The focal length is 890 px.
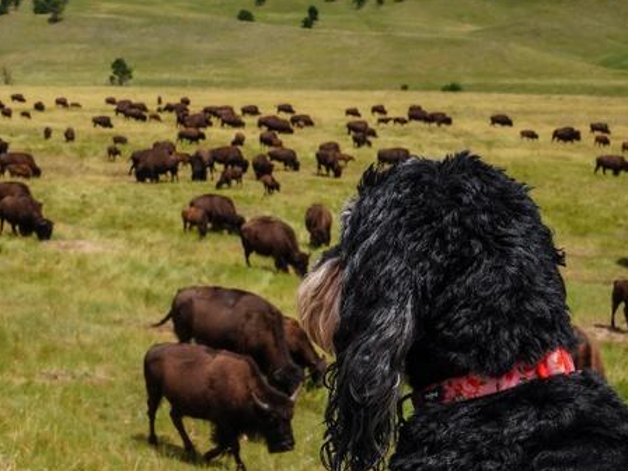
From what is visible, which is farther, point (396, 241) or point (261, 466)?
point (261, 466)

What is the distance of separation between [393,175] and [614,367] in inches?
535

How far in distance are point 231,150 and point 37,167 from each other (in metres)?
7.69

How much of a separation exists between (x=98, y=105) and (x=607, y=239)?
47.5 metres

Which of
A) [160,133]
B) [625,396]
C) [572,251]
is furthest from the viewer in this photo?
[160,133]

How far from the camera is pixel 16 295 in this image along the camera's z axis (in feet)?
55.2

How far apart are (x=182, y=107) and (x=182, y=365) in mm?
49909

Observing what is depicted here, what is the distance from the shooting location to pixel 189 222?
2521cm

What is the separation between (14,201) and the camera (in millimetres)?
23351

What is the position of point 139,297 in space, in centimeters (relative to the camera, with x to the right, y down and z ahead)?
(-336, 121, 1725)

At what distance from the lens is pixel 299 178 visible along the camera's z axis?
121 feet

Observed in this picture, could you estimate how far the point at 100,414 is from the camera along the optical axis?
37.0 ft

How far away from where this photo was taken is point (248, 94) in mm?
80213

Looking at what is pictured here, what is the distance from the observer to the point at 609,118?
215 ft

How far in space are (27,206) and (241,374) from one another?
47.7ft

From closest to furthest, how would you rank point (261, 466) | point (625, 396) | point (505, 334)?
1. point (505, 334)
2. point (261, 466)
3. point (625, 396)

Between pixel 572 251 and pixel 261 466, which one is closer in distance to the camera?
pixel 261 466

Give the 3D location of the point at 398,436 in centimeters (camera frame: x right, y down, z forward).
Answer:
(20, 47, 206)

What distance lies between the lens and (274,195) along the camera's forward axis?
3264cm

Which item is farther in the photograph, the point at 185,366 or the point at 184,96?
the point at 184,96

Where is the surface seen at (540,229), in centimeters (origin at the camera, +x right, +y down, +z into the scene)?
(54, -2, 210)

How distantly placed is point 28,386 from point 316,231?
14.1m

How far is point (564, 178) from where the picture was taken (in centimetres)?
3858
